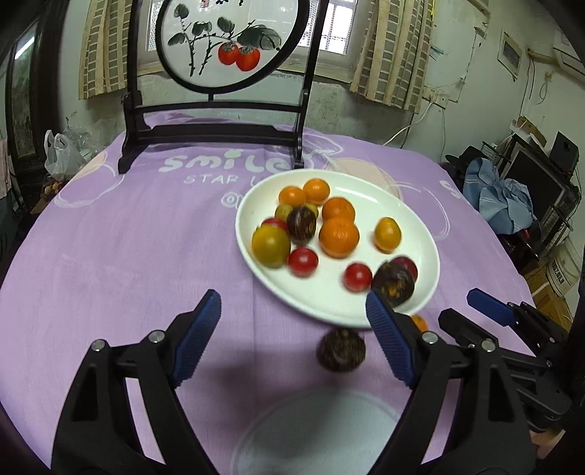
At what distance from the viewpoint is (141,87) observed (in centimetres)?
72.6

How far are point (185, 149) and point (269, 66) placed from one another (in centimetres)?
23.4

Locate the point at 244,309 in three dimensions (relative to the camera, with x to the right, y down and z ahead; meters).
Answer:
(-0.044, 0.071, 0.198)

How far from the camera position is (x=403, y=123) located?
37.98 inches

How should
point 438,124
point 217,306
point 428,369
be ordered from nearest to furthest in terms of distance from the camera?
1. point 428,369
2. point 217,306
3. point 438,124

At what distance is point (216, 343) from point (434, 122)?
1.355 m

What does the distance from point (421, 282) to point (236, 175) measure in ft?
0.994

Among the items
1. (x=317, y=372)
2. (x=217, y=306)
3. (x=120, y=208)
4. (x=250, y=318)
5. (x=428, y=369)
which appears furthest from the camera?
(x=120, y=208)

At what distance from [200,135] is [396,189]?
0.393 m

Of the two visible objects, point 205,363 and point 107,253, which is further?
point 107,253

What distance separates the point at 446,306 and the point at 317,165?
334 mm

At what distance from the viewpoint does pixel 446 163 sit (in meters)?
1.102

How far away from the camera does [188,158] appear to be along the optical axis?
37.5 cm

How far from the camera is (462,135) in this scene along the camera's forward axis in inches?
38.51

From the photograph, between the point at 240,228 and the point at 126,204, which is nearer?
the point at 240,228

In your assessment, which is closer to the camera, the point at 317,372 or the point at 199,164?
the point at 317,372

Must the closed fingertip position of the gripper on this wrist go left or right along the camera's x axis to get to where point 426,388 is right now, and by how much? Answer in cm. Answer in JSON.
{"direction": "right", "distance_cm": 4.1}

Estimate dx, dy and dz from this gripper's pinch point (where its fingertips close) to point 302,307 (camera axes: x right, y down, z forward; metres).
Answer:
(0.009, 0.026, 0.043)

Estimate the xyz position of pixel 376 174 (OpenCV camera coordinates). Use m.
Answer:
(0.163, -0.114, 0.407)

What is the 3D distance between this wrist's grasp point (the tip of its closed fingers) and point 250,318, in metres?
0.084

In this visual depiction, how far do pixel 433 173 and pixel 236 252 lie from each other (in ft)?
1.701

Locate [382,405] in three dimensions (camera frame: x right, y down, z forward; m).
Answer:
(0.081, 0.154, 0.145)

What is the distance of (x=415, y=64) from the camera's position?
63.2 cm

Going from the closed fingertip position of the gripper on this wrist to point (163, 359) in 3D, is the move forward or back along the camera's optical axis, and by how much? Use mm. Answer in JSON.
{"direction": "back", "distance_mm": 68}

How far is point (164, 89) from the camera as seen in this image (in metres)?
0.768

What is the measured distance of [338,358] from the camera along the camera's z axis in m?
0.158

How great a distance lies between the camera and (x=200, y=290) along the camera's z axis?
0.202 metres
